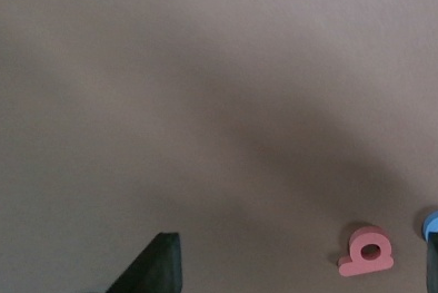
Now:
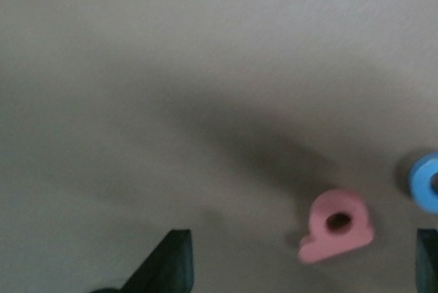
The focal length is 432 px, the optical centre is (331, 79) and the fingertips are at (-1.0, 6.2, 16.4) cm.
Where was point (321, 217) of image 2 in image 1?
[358, 245]
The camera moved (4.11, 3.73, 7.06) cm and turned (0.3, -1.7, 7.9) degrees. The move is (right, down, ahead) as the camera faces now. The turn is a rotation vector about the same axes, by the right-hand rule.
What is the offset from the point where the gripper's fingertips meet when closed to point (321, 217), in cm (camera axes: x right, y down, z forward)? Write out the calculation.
Match in image 1: (358, 245)
Lens distortion: small
Corrected for the turn = (358, 245) rotated by (-0.3, 1.7, -7.9) degrees = (394, 242)
Parallax in x = 394 - 321 = 73 px
Pixels from centre = 394 - 331 = 63 px
Depth = (focal length · move right - pixels from centre · move ahead) / parallax = (432 · 4.11 - 63 · 7.06) / 73 = (1775.52 - 444.78) / 73 = 1330.74 / 73 = 18.2 cm
Right of the camera = (x - centre x) · depth / focal length = (321 - 331) · 18.2 / 432 = -0.4 cm
Down from the camera = (y - centre y) · depth / focal length = (217 - 79) · 18.2 / 432 = 5.8 cm
From the fingertips = (right, down, depth) - fingertips = (-0.4, 5.8, 18.2) - (-1.0, 6.2, 16.4) = (0.6, -0.4, 1.8) cm
Between the fingers? no
